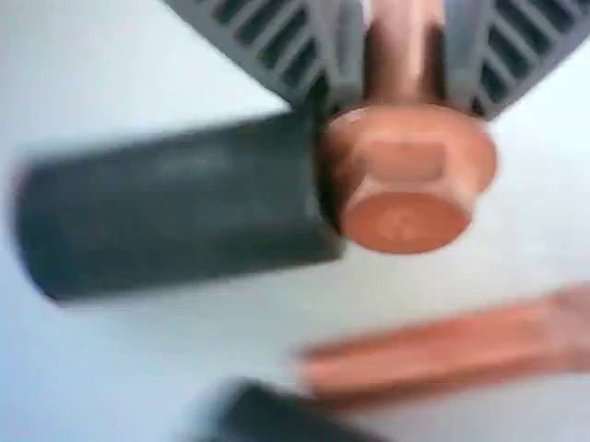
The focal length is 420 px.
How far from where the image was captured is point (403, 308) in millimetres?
156

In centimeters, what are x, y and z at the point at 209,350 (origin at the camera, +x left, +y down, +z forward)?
(3.4, 5.2, 16.9)

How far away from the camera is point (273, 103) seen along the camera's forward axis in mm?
128

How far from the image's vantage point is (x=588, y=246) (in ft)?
0.469

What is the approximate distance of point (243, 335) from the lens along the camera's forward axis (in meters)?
0.165

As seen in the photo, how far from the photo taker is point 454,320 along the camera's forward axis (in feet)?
0.512

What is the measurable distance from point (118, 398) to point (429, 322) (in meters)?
0.135

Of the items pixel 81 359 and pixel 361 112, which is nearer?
pixel 361 112

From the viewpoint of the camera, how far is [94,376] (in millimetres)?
176

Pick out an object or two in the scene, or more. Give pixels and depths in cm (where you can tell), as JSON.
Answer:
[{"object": "copper flanged bolt", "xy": [406, 180], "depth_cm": 7.9}, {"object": "black cylindrical sleeve", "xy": [176, 211]}]

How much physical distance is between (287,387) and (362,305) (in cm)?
5.1

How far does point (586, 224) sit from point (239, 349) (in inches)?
5.25

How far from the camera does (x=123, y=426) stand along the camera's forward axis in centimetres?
18.8

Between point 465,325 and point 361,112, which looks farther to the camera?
point 465,325

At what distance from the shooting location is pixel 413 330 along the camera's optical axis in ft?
0.519

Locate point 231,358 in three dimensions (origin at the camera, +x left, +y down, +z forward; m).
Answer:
(0.026, 0.056, 0.170)

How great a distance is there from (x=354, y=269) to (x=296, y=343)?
0.040m
